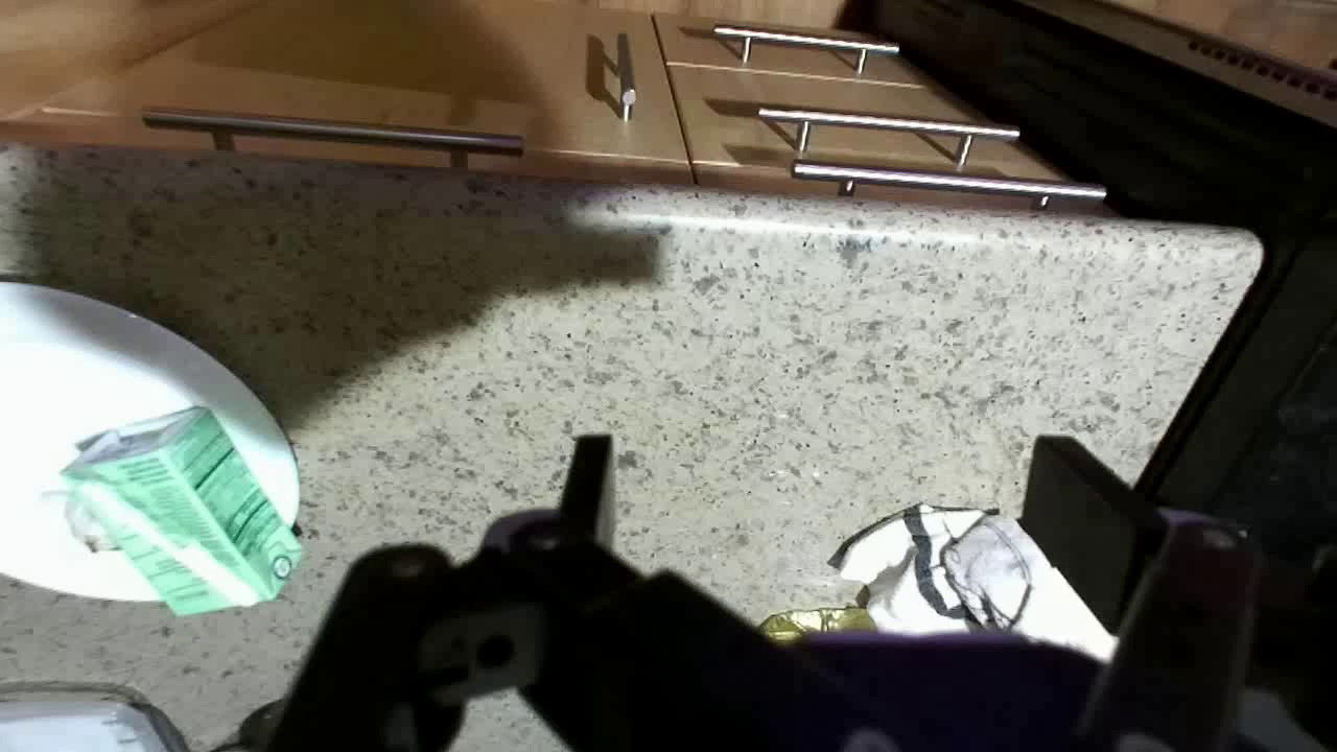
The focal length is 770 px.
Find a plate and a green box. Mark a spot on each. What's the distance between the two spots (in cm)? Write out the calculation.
Plate: at (73, 366), depth ≈ 39.8 cm
Green box: at (189, 522), depth ≈ 40.1 cm
Offset across the image ≈ 10.1 cm
Depth offset = 40.1 − 39.8 = 0.3 cm
Total distance = √(offset across the image² + depth offset²) = √(10.1² + 0.3²) = 10.1 cm
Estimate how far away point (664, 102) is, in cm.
54.5
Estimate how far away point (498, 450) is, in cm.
46.4
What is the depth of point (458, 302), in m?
0.404
